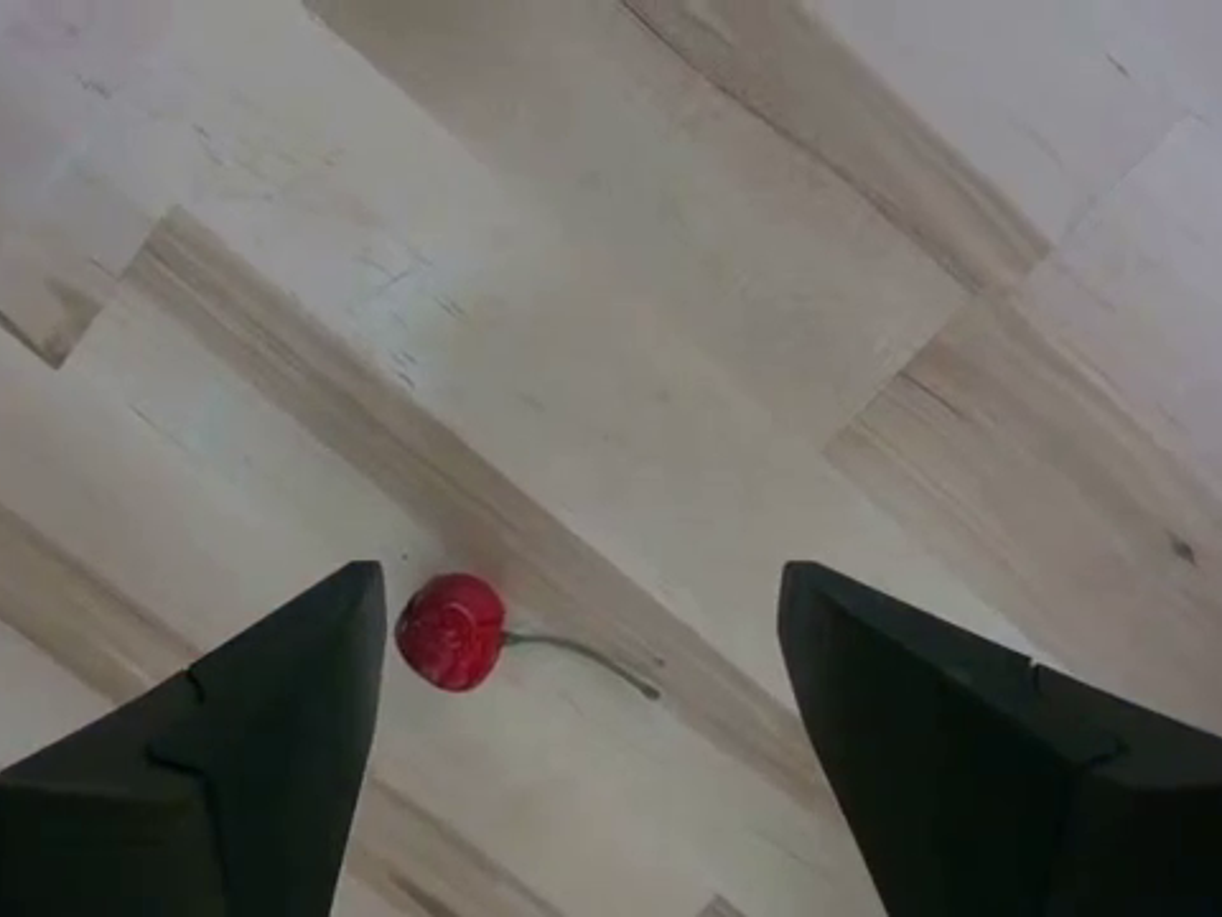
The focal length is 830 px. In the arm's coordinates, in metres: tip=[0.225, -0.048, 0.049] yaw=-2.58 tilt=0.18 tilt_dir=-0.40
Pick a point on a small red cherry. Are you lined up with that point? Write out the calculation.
Small red cherry: pixel (454, 620)
Going straight down, the gripper lands at: (610, 486)
Offset right in the image ≈ -0.028 m
Offset up in the image ≈ -0.022 m
Image right, in the arm's axes = (cos(yaw), sin(yaw)) = (cos(-2.58), sin(-2.58)) = (-0.846, -0.533)
Image up, in the arm's axes = (-sin(yaw), cos(yaw)) = (0.533, -0.846)
Move = offset right × image right + offset up × image up = -0.028 × (-0.846, -0.533) + (-0.022) × (0.533, -0.846) = (0.012, 0.034) m
New position = tip + move = (0.225, -0.048) + (0.012, 0.034) = (0.237, -0.014) m
Length of the move = √(0.012² + 0.034²) = 0.036 m
Lined up (within 0.02 m)? 0.036 ≥ 0.02, so no
